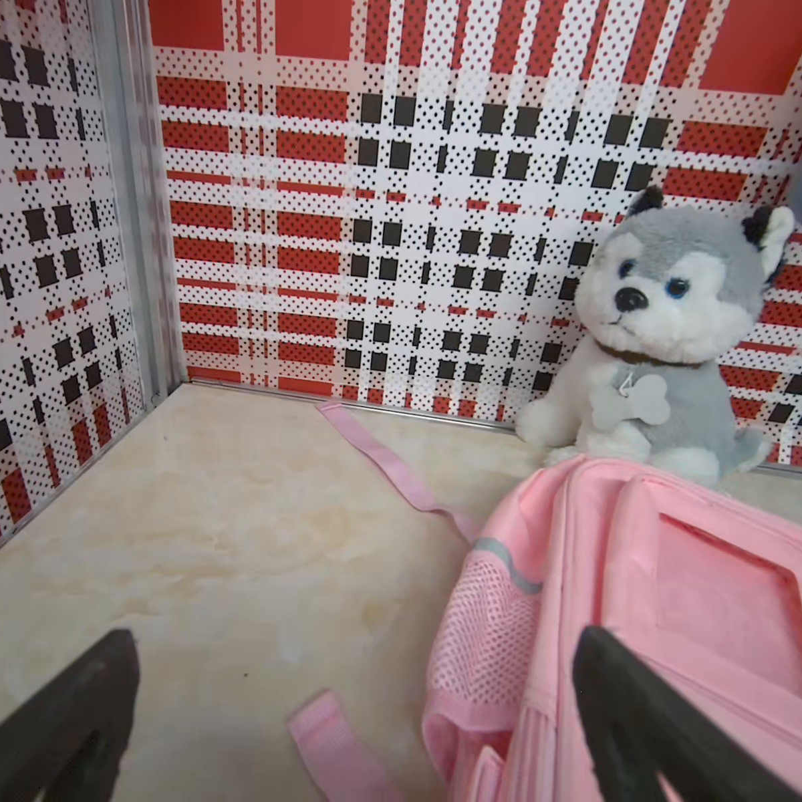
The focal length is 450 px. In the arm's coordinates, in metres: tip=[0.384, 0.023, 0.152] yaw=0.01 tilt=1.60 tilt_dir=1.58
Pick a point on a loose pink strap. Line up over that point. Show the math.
Loose pink strap: pixel (370, 452)
Spot straight below the gripper: below the picture
Offset right in the picture ≈ 0.032 m
Offset up in the picture ≈ 0.306 m
Picture right, in the arm's axes = (cos(yaw), sin(yaw)) = (cos(0.01), sin(0.01)) = (1.000, 0.010)
Picture up, in the arm's axes = (-sin(yaw), cos(yaw)) = (-0.010, 1.000)
Move = offset right × picture right + offset up × picture up = 0.032 × (1.000, 0.010) + 0.306 × (-0.010, 1.000) = (0.029, 0.306) m
Target = tip + move = (0.384, 0.023) + (0.029, 0.306) = (0.413, 0.329) m
Length of the move = √(0.029² + 0.306²) = 0.307 m
Already lined up (within 0.02 m)? 0.307 ≥ 0.02, so no
